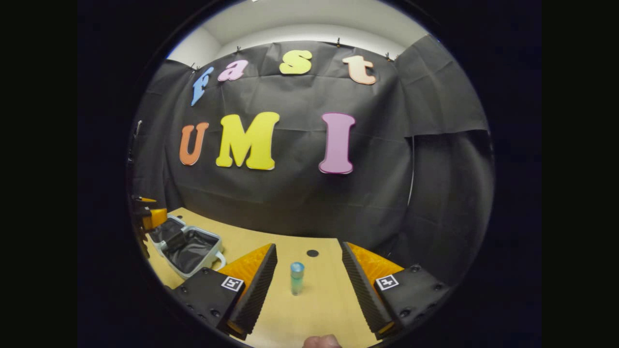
Measure the upright bottle located at (296,278) to the spot at pixel (423,121), straight line. (in cm) Digits only.
98.1

please estimate depth for the upright bottle located at (296,278)
(in cm) Digits only.
35.0

depth of the spot at pixel (329,254)
(in cm) Digits only.
66.4

